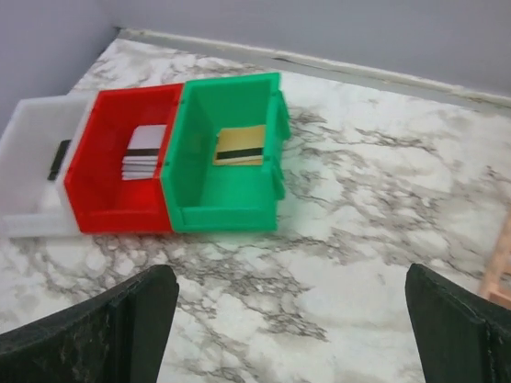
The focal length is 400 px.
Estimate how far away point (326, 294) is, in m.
0.41
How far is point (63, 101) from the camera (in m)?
0.53
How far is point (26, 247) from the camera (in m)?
0.52
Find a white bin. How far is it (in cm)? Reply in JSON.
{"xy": [26, 201], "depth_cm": 52.5}
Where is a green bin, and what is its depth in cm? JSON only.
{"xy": [223, 197], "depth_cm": 49.2}
